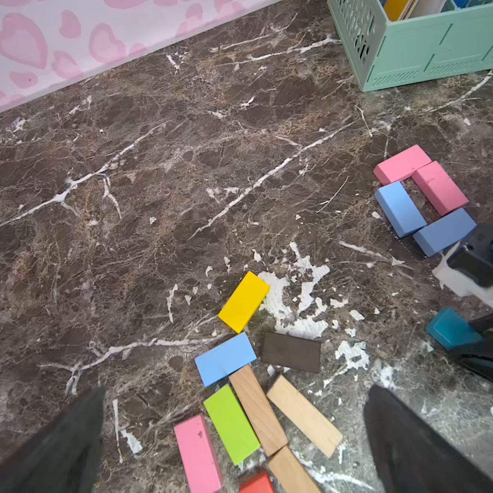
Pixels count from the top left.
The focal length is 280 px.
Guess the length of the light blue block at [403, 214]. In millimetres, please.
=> 61
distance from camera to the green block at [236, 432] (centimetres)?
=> 26.6
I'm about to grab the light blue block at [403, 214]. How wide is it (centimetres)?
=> 3.5
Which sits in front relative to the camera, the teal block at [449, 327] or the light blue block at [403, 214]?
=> teal block
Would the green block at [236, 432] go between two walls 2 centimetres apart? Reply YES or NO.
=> NO
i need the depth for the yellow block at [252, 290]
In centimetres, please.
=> 31.0
